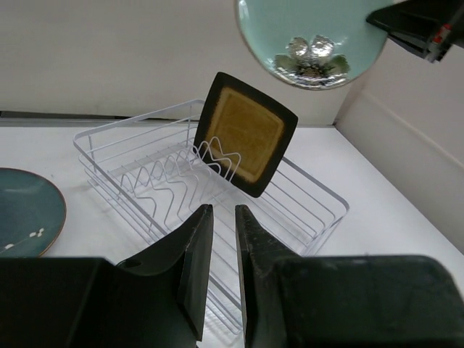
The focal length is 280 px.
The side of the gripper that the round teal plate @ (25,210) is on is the left.
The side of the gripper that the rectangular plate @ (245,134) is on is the right.
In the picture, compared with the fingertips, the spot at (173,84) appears higher.
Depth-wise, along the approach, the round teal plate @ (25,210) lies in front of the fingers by 153 millimeters.
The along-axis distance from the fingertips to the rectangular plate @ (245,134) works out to 330 millimeters.
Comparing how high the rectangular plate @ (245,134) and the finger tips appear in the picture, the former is higher.
